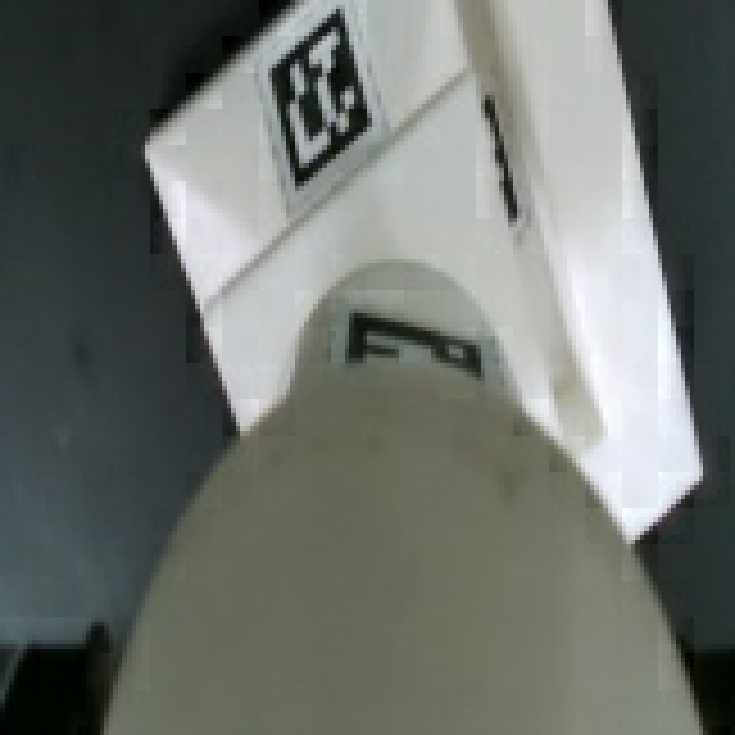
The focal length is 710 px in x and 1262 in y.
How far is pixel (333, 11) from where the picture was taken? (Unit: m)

0.168 meters

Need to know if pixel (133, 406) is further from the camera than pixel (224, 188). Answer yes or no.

yes

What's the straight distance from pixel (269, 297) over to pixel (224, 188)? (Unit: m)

0.046 meters

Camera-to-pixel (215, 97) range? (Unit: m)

0.171 meters

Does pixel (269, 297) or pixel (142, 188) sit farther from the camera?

pixel (142, 188)

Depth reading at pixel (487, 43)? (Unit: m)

0.173 meters

